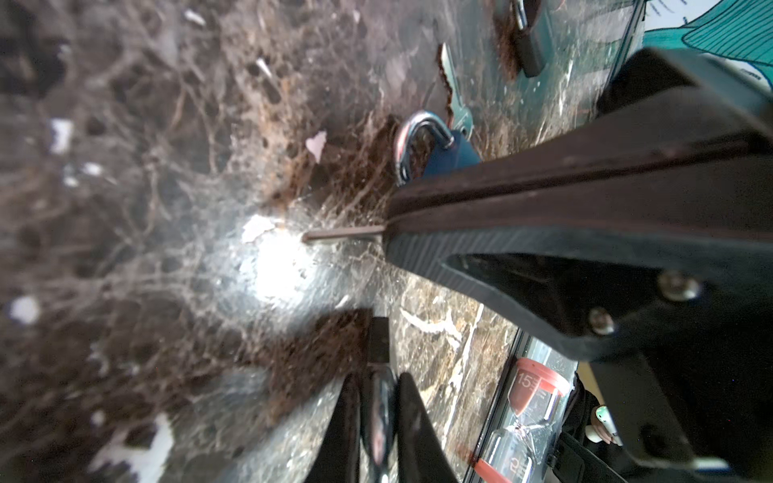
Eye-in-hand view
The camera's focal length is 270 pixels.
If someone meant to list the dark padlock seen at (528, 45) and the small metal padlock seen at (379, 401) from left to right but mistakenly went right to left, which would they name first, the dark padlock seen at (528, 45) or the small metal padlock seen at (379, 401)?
The dark padlock

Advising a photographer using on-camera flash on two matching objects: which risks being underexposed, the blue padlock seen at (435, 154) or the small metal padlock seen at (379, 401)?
The blue padlock

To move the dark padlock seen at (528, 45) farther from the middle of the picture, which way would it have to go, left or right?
Right

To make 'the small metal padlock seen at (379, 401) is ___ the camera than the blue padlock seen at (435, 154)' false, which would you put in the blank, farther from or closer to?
Farther from

